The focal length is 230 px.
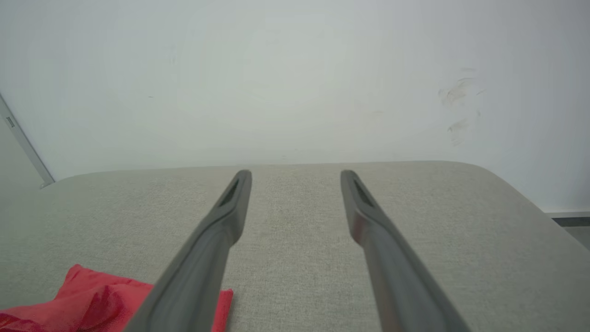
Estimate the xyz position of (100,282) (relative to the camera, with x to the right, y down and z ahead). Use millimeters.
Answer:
(-220, 136, 243)

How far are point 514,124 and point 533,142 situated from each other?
8.2 centimetres

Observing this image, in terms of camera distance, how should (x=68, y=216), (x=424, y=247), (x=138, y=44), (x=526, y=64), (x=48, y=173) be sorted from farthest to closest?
(x=48, y=173), (x=138, y=44), (x=526, y=64), (x=68, y=216), (x=424, y=247)

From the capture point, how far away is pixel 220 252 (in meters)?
0.069

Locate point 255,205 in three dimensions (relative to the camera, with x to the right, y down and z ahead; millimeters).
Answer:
(-65, 71, 375)

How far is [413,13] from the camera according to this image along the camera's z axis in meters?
0.497

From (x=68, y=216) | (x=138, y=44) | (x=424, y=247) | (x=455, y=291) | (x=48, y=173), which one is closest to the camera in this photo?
(x=455, y=291)

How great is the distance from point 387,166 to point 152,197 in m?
0.476

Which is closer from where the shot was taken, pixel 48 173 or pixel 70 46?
pixel 70 46

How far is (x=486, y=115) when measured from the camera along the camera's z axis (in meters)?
0.567

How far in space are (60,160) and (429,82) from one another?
131.7cm

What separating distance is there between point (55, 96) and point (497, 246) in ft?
3.921

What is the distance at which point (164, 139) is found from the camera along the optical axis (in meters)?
0.720

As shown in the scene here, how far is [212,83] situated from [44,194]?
0.488 metres

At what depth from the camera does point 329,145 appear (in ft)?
2.174

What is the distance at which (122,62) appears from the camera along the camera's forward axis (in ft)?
2.063

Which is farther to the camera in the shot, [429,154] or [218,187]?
[429,154]

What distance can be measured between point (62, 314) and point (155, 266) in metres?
0.109

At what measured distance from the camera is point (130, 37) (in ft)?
1.956

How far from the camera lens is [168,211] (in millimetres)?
385

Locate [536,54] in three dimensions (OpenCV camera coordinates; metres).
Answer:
(0.566, -0.253, 0.487)

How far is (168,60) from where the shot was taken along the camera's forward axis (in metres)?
0.610

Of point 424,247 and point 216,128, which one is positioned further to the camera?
point 216,128
